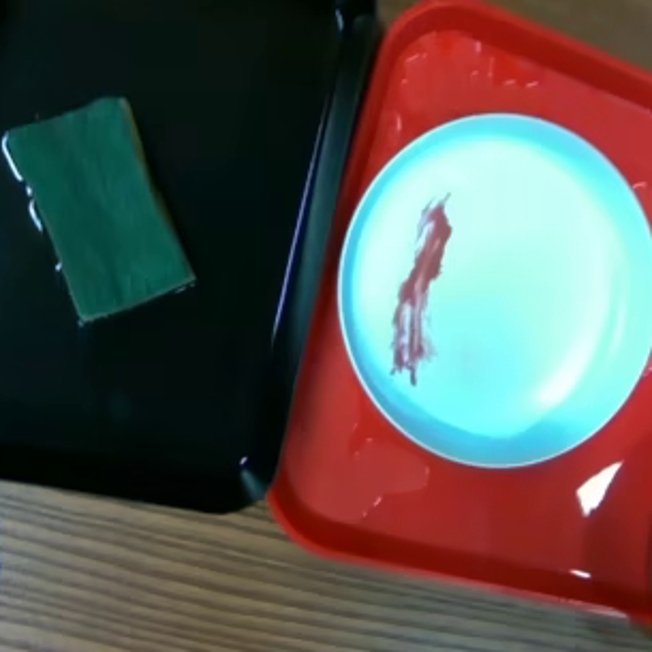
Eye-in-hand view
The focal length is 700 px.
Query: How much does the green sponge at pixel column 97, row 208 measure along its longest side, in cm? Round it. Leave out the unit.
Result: 9
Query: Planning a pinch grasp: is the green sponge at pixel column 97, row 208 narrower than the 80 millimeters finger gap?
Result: Yes.
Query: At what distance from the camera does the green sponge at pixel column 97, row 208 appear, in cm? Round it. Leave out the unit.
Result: 31
